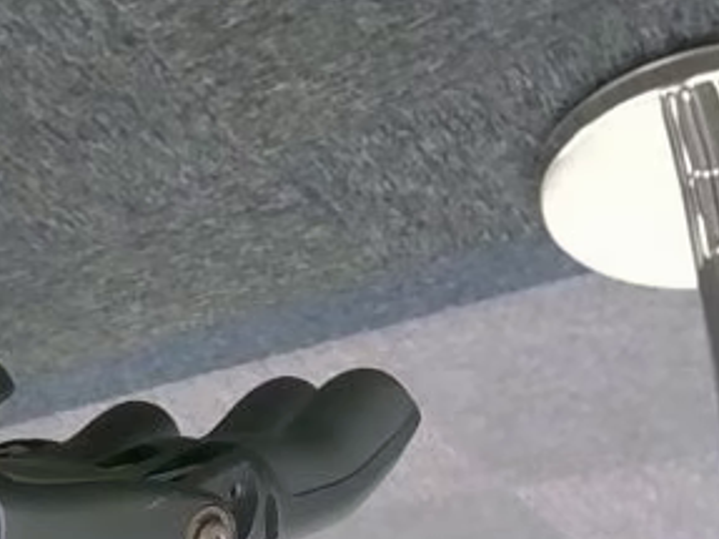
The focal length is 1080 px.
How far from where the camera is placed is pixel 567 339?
4.547ft

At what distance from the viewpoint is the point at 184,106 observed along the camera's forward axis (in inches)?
40.47

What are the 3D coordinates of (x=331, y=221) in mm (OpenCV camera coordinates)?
(-35, -51, 1182)

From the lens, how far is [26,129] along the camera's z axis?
3.419ft

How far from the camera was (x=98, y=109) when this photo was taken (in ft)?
3.365

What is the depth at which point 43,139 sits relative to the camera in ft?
3.470

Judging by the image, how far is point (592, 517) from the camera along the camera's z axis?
5.955 ft

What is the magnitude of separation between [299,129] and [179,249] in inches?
9.31

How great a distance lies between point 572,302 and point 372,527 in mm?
690

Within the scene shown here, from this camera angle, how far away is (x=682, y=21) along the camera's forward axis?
98.2cm

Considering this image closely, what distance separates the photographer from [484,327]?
136.2cm

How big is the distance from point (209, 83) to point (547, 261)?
450mm

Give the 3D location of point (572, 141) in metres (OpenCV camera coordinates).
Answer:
(0.185, -0.116, 1.049)

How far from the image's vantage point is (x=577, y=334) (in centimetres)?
137.9

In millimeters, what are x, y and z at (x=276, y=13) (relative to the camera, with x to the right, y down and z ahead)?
(-74, -222, 943)
